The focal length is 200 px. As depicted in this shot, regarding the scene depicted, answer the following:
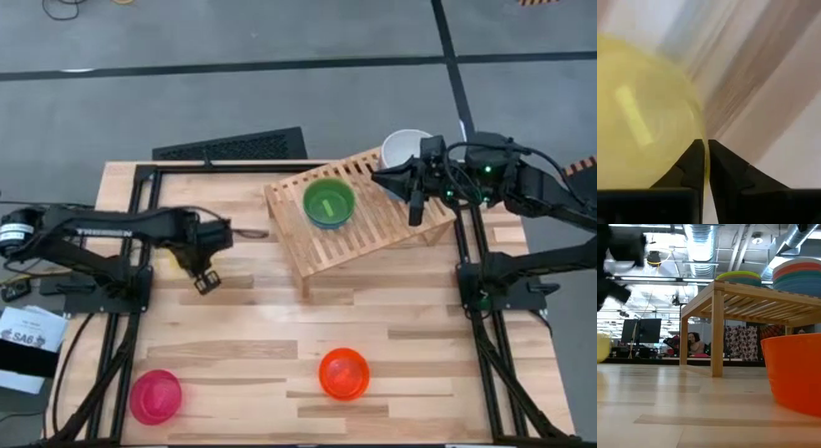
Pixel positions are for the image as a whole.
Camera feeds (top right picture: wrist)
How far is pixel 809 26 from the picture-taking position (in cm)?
17.1

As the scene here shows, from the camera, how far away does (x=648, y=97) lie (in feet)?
0.523

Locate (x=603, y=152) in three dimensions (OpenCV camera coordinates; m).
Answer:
(-0.090, 0.034, 0.163)

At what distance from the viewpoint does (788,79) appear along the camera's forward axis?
0.185 m

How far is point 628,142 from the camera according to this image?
0.535ft

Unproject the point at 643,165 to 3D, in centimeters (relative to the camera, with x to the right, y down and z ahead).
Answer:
(-5.4, 4.5, 16.1)

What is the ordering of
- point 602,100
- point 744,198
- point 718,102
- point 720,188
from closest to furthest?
point 744,198
point 720,188
point 602,100
point 718,102

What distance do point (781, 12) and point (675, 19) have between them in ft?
0.276

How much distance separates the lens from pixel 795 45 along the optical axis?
0.174m

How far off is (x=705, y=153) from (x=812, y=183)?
6.95 inches

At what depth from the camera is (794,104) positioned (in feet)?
0.634

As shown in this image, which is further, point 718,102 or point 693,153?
point 718,102

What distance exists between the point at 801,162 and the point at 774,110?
0.212 feet

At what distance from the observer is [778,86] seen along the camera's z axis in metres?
0.186

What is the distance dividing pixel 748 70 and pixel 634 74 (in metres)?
0.096

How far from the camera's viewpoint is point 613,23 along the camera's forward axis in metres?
0.153

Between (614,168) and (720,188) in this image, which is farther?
(614,168)

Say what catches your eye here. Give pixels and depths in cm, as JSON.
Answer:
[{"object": "yellow bowl", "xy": [598, 112], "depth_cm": 15.8}]
